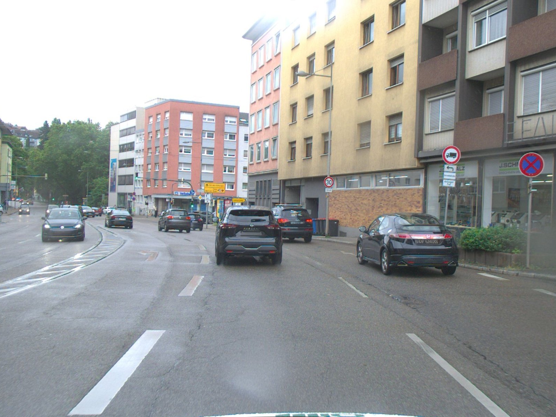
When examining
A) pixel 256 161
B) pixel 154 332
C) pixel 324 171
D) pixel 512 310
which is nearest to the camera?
pixel 154 332

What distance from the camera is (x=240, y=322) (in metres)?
7.67

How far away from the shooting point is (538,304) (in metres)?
9.07

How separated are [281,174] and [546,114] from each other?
27247 mm

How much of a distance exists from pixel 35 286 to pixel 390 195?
20990 millimetres

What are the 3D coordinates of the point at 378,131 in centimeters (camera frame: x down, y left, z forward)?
(-391, -535, 2968)

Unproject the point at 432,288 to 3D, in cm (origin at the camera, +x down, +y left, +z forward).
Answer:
(151, -305, 1101)

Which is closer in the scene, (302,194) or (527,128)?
(527,128)

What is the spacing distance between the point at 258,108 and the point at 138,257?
36753 mm

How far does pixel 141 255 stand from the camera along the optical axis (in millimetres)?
18382

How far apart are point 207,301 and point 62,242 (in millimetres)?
18042

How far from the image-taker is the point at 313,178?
3943 centimetres

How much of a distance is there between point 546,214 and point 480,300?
1304cm

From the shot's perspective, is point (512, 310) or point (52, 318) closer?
point (52, 318)

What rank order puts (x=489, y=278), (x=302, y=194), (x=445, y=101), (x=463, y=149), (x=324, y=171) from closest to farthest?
(x=489, y=278) → (x=463, y=149) → (x=445, y=101) → (x=324, y=171) → (x=302, y=194)

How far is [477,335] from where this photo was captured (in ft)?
22.9

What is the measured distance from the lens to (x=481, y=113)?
23249 millimetres

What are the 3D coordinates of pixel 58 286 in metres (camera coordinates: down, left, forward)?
(1.43, 4.22, 10.91)

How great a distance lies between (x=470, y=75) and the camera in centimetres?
2275

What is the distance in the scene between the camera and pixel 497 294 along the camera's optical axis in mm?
10193

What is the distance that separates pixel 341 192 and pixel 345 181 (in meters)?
0.87

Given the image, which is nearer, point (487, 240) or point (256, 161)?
point (487, 240)

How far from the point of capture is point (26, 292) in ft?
33.4
